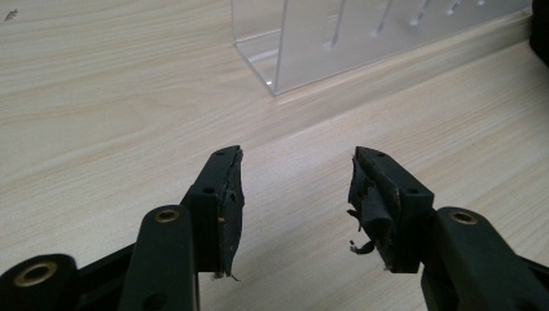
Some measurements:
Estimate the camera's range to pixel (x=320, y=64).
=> 19.5 cm.
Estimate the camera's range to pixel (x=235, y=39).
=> 22.4 cm.
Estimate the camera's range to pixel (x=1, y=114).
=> 17.0 cm.
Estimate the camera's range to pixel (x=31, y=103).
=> 17.7 cm.
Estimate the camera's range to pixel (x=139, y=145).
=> 16.6 cm.
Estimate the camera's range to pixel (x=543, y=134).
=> 19.7 cm.
